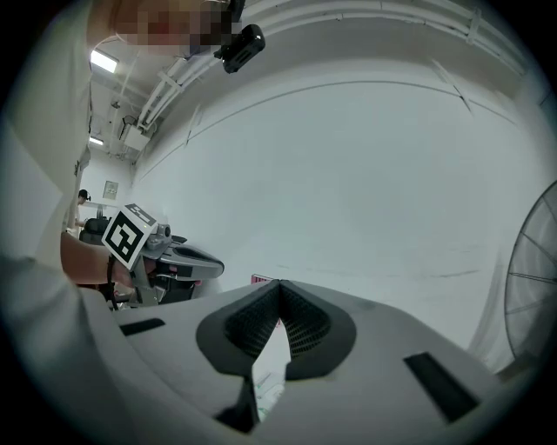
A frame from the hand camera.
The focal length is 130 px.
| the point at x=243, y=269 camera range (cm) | 68.1 |
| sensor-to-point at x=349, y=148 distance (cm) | 52.7 |
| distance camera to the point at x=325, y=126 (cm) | 58.1 |
